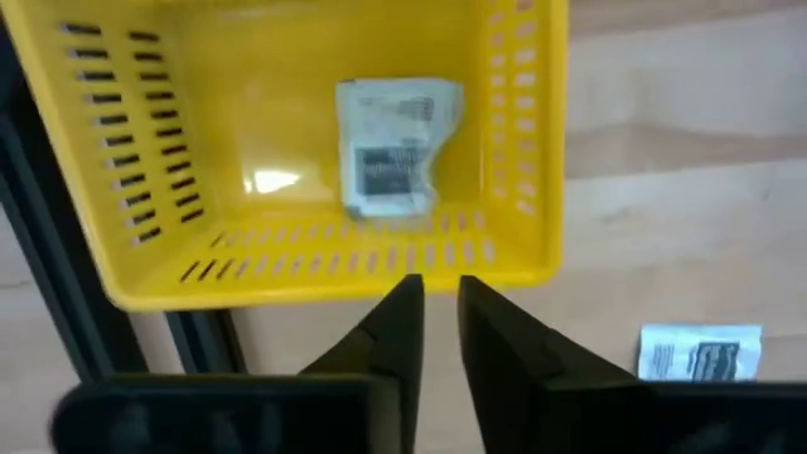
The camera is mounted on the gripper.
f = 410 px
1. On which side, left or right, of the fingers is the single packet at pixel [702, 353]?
Right.
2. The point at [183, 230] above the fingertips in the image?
Yes.
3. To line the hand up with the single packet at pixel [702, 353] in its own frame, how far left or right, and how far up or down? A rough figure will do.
14 cm to the right and 7 cm down.
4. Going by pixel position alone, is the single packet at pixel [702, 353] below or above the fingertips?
Below.
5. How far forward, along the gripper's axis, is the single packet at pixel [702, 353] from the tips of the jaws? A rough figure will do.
8 cm.
